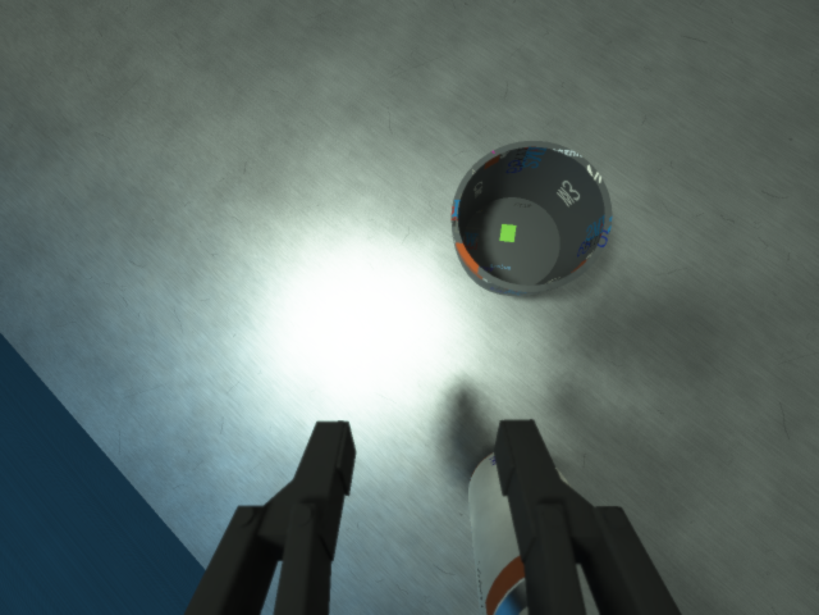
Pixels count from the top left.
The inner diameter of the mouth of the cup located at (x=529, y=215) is 0.08 m.
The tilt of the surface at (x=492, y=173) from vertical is 3 degrees.
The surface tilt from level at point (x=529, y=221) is 0 degrees.
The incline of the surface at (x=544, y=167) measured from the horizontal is 87 degrees.
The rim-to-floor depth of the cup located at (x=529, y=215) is 0.06 m.
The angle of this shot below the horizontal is 82 degrees.
